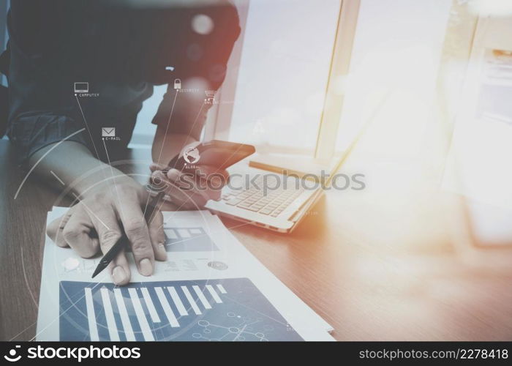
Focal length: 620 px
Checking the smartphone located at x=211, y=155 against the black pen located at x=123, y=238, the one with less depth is the black pen.
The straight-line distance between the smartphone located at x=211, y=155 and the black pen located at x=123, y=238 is 0.21m.
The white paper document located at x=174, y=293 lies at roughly 0.53m from the camera.
